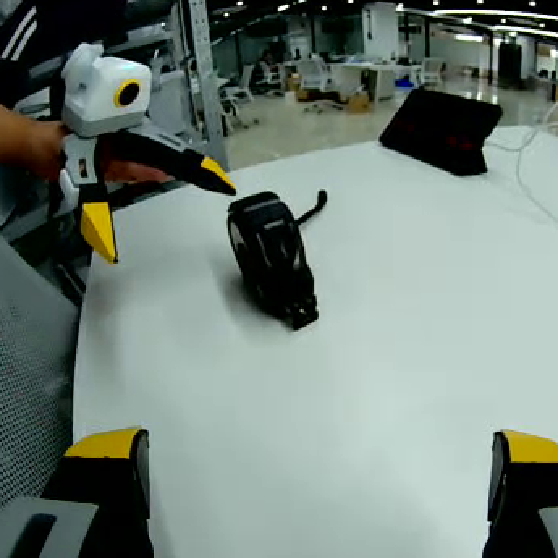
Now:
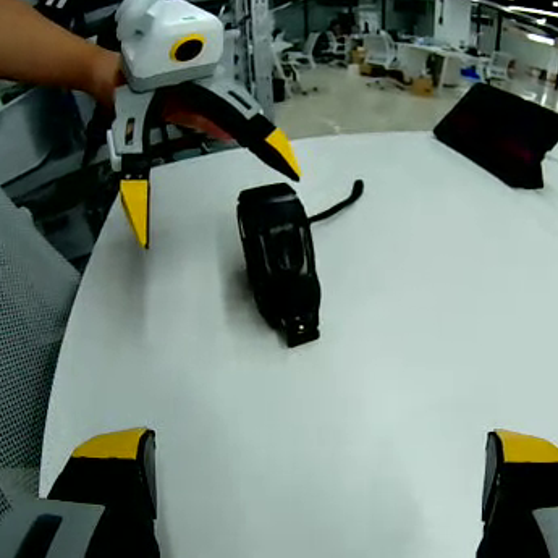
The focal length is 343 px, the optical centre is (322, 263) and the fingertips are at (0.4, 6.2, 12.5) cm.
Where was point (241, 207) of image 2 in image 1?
[233, 216]
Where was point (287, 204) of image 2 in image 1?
[273, 206]
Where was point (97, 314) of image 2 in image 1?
[105, 340]
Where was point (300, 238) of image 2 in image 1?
[291, 232]
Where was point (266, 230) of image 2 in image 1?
[261, 227]
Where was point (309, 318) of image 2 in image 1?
[307, 302]
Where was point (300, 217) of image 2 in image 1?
[287, 215]
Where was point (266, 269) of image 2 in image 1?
[265, 263]
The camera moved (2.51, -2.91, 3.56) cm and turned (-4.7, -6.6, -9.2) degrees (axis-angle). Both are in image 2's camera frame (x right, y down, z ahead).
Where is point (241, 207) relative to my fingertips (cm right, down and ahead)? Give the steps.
In image 1: (233, 216)
Lens distortion: small
Without the rotation = (233, 216) rotated by (4.7, 6.6, 9.2) degrees = (284, 178)
Disparity in x = 284 − 241 = 43 px
Pixels from centre = 284 − 322 = -38 px
Depth = (focal length × move right − pixels from centre × move ahead) / disparity = (343 × 2.51 − (-38) × 3.56) / 43 = (860.93 − (-135.28)) / 43 = 996.21 / 43 = 23.2 cm
Right of the camera ≈ -5.6 cm
Down from the camera ≈ -3.9 cm
Offset = (right, down, depth) − fingertips = (-5.6, -3.9, 23.2) − (0.4, 6.2, 12.5) = (-6.0, -10.1, 10.7) cm
Is that point where the fingertips would close? no
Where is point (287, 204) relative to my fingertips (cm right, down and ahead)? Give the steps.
In image 1: (273, 206)
Lens distortion: small
Without the rotation = (273, 206) rotated by (4.7, 6.6, 9.2) degrees = (324, 173)
Disparity in x = 324 − 287 = 37 px
Pixels from centre = 324 − 322 = 2 px
Depth = (focal length × move right − pixels from centre × move ahead) / disparity = (343 × 2.51 − 2 × 3.56) / 37 = (860.93 − 7.12) / 37 = 853.81 / 37 = 23.1 cm
Right of the camera = (x − centre x) × depth / focal length = (287 − 322) × 23.1 / 343 = -2.4 cm
Down from the camera = (y − centre y) × depth / focal length = (204 − 263) × 23.1 / 343 = -4.0 cm
Offset = (right, down, depth) − fingertips = (-2.4, -4.0, 23.1) − (0.4, 6.2, 12.5) = (-2.8, -10.2, 10.6) cm
Is that point where the fingertips would close? no
